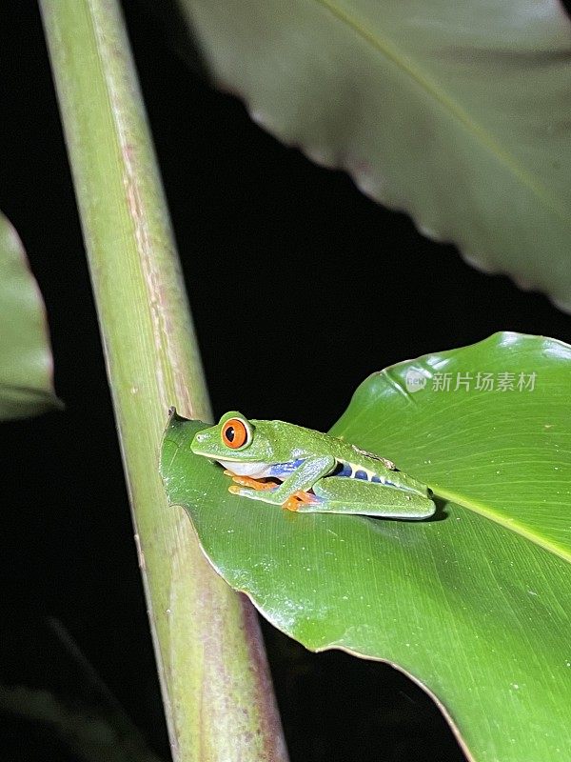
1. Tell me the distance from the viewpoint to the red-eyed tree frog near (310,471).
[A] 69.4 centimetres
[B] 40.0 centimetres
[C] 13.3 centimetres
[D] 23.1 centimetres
[D] 23.1 centimetres
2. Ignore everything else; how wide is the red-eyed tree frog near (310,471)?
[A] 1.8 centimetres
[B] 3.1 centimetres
[A] 1.8 centimetres
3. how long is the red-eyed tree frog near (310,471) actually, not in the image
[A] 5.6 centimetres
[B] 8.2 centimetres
[A] 5.6 centimetres
